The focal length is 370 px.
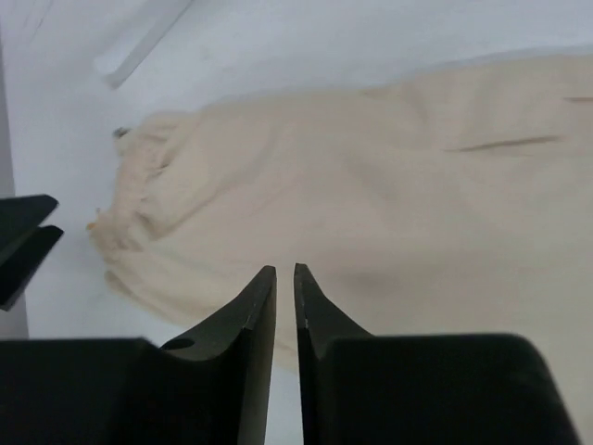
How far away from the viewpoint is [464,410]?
0.096 ft

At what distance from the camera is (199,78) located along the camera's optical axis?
38.9 cm

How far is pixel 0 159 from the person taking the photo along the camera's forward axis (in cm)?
59.5

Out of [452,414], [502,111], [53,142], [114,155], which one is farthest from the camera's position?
[53,142]

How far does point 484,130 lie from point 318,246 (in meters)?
0.16

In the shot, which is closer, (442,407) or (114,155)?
(442,407)

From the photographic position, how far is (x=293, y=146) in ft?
1.12

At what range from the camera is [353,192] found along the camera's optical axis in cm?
31.8

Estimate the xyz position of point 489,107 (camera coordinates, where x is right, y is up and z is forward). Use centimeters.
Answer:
(14.0, 8.6, 26.6)

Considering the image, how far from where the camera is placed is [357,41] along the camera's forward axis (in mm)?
308

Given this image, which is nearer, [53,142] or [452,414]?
[452,414]

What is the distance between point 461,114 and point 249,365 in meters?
0.26

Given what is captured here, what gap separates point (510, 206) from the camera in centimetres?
26.5

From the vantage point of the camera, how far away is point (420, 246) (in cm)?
29.6

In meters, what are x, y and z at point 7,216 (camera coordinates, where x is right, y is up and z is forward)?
(-0.212, 0.006, 0.265)

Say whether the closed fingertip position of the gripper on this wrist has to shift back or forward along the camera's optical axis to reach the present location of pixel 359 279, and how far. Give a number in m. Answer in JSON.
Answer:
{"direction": "forward", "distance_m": 0.173}

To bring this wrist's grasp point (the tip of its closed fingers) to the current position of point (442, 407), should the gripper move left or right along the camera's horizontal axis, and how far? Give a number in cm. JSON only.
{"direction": "right", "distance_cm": 1.7}

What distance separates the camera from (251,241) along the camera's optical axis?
371 millimetres

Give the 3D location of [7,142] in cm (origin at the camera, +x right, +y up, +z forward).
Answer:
(-46.8, 13.3, 58.3)

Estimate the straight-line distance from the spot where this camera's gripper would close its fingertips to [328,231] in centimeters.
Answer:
18.6

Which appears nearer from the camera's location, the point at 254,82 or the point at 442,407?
the point at 442,407

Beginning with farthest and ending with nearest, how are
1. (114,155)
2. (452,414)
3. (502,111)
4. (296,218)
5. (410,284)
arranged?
(114,155) > (296,218) > (410,284) > (502,111) > (452,414)

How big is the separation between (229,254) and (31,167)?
392 mm

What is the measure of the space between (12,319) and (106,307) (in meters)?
0.26

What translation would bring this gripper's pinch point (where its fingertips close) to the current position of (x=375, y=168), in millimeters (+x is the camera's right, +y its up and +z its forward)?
(70, 67, 159)

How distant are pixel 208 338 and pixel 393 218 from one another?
0.819ft

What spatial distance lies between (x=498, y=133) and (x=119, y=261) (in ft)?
1.46
